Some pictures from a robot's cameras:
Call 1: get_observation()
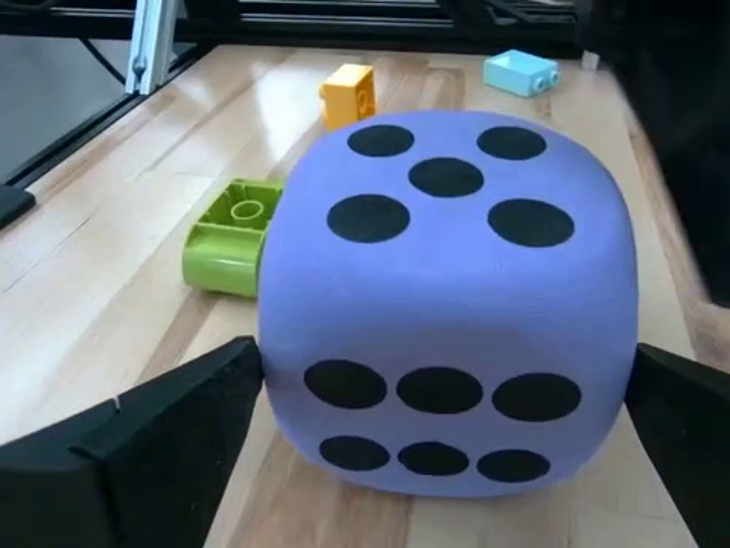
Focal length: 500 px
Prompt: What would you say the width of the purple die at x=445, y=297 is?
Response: ~7.5 centimetres

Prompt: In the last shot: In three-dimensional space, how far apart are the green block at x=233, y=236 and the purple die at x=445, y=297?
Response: ~12.8 centimetres

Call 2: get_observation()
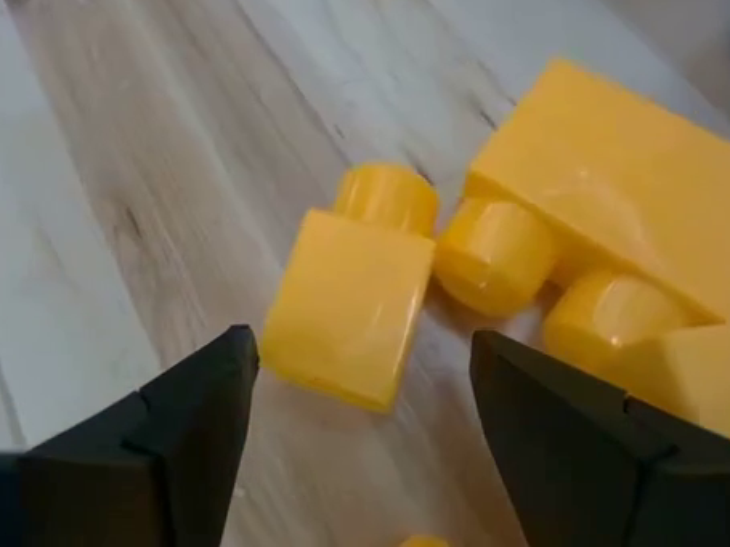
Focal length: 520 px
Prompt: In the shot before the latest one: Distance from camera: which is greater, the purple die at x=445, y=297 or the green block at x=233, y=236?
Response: the green block

